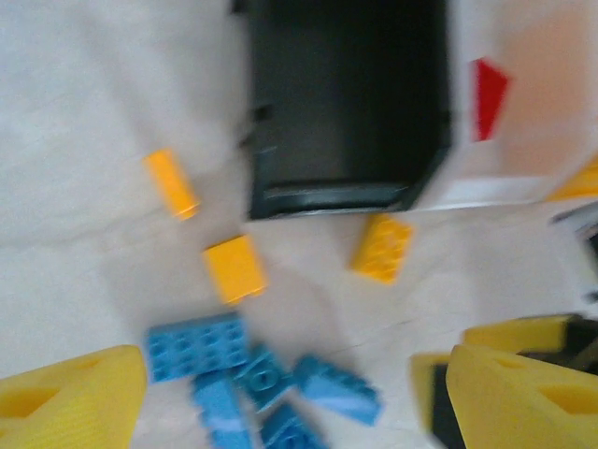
Without any mirroring error, which side of the gripper does the red lego located at 489,84 show up on in the camera image, right or left? Answer: right
Which way should the camera pan to push the red lego located at 489,84 out of the frame as quickly as possible: left or right? Answer: left
